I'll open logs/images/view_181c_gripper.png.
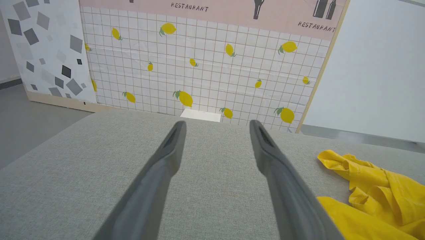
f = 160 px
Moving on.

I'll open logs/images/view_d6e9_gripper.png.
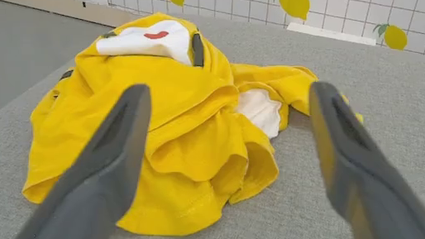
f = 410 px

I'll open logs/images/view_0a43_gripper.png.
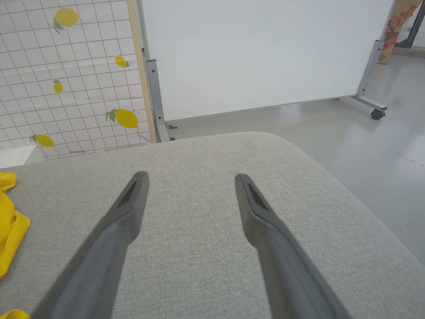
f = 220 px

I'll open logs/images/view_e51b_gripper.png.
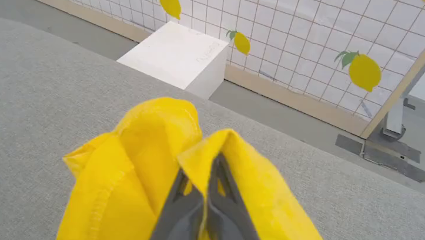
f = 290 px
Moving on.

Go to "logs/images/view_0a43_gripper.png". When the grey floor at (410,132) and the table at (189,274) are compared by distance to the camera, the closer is the table.
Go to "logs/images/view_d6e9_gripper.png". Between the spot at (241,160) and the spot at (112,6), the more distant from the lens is the spot at (112,6).
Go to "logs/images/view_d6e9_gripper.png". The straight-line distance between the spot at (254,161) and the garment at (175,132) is 60 mm.
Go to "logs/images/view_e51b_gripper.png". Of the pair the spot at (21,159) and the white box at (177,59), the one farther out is the white box at (177,59).
